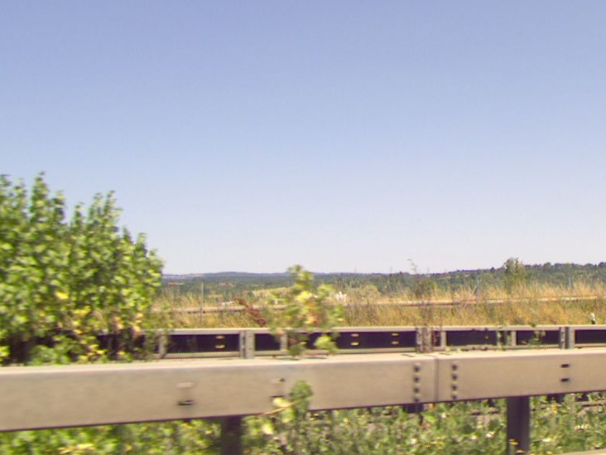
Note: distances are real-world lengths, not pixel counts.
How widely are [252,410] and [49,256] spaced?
208 centimetres

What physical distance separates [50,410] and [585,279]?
111ft

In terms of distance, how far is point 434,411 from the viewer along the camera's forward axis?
453 centimetres

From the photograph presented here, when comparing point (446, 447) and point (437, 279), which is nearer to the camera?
point (446, 447)

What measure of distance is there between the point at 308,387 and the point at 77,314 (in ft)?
7.44

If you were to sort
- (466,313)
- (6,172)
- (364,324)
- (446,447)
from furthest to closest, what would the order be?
(466,313) → (364,324) → (6,172) → (446,447)

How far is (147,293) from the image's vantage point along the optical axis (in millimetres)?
4838

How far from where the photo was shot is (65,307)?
15.8 ft

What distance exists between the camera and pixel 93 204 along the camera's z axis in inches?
197

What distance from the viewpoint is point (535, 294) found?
32494 mm

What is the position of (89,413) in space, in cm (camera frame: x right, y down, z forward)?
(-67, 58, 271)

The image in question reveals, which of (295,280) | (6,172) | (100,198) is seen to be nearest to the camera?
(295,280)

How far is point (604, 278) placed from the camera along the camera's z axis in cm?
3478

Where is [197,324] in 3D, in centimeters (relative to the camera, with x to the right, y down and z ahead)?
(-65, 60, 532)

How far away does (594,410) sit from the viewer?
5.01 metres

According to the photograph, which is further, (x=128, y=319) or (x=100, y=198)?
(x=100, y=198)

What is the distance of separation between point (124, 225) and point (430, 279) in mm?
26456

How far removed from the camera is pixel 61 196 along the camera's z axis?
4943mm

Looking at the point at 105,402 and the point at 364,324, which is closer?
the point at 105,402

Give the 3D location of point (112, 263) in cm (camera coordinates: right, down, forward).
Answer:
(-109, 21, 494)

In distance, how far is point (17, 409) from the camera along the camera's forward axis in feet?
8.64

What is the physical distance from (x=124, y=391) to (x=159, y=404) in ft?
0.41

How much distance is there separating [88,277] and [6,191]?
2.08 feet
